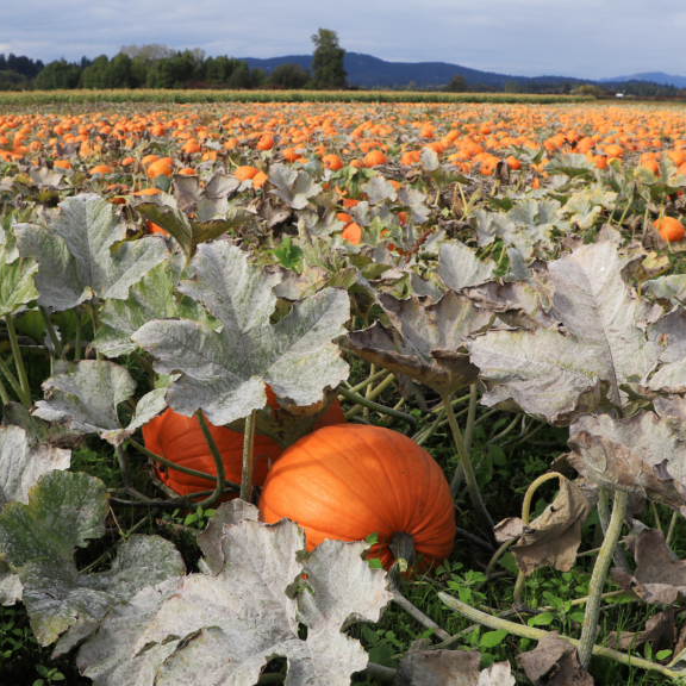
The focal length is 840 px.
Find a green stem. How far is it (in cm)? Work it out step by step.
Pixel: (543, 634)
Endpoints: (441, 599), (683, 678)
Apparent size = √((683 − 441)² + (678 − 599)²) = 255 px
Physical size ≈ 30.9 cm
Distance = focal length × physical size / apparent size = 840 × 30.9 / 255 = 101.8 cm
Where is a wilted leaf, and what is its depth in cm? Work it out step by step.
Pixel: (245, 341)
Endpoints: (133, 338), (331, 341)
Apparent size = √((331 − 133)² + (341 − 338)²) = 198 px
Physical size ≈ 26.0 cm
Distance = focal length × physical size / apparent size = 840 × 26.0 / 198 = 110.3 cm
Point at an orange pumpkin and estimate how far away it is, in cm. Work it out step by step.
Pixel: (229, 443)
Endpoints: (150, 450), (343, 422)
Apparent size = √((343 − 150)² + (450 − 422)²) = 195 px
Physical size ≈ 32.6 cm
Distance = focal length × physical size / apparent size = 840 × 32.6 / 195 = 140.4 cm
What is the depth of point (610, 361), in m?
1.010
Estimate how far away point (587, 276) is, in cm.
106.8
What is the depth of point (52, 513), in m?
1.057
